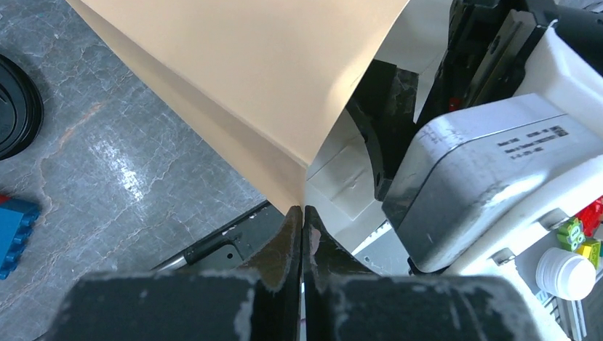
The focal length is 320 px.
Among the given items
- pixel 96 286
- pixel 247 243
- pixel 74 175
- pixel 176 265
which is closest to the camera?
pixel 96 286

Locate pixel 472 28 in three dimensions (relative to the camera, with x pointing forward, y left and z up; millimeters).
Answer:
(131, -72, 60)

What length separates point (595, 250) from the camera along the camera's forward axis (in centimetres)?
64.3

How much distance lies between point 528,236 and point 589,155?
0.024 metres

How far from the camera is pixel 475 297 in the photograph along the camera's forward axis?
0.102ft

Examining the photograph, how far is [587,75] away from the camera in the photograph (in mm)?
78

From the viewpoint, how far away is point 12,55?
0.871 ft

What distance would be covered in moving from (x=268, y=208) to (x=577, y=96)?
1.058 feet

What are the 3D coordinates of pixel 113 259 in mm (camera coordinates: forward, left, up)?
(317, 190, -90)

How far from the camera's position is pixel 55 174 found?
0.945 feet

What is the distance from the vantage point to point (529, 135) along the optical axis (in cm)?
7.0

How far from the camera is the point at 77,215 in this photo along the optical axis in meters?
0.299

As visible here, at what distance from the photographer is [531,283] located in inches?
24.39

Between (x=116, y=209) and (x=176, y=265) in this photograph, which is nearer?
(x=116, y=209)

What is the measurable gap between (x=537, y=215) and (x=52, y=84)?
35.4 cm

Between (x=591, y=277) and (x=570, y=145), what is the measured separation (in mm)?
742

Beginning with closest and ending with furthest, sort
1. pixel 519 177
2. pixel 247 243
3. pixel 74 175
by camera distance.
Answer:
pixel 519 177, pixel 74 175, pixel 247 243

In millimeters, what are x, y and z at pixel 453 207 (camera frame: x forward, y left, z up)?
(69, -34, -8)

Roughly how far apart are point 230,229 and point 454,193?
32.0 cm

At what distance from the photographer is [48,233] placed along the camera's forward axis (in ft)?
0.959

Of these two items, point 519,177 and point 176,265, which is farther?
point 176,265

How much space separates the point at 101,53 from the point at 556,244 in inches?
32.64

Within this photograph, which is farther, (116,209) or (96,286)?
(116,209)
